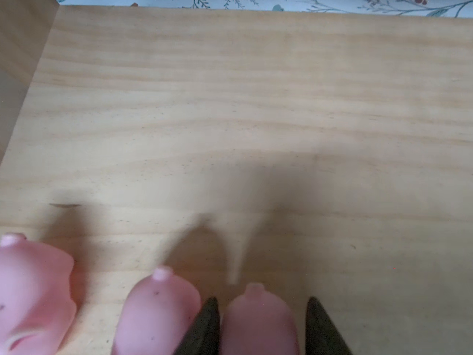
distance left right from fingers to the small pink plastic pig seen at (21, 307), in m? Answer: left: 0.086
